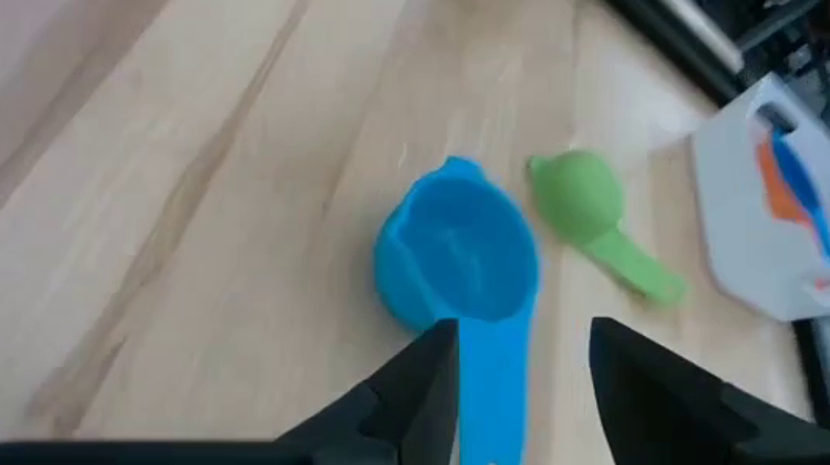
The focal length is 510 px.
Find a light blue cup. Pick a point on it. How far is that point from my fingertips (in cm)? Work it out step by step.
Where the fingertips would meet: at (522, 337), depth ≈ 10.9 cm
Light blue cup: at (457, 254), depth ≈ 24.5 cm
Forward = object depth − fingertip depth = 24.5 − 10.9 = 13.6 cm
Right of the fingertips ≈ -1.9 cm
Down from the fingertips ≈ -1.7 cm
Distance = √(forward² + right² + down²) = √(13.6² + (-1.9)² + (-1.7)²) = 13.8 cm
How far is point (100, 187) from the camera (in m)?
0.17
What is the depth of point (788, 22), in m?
3.07
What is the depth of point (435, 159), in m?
0.27
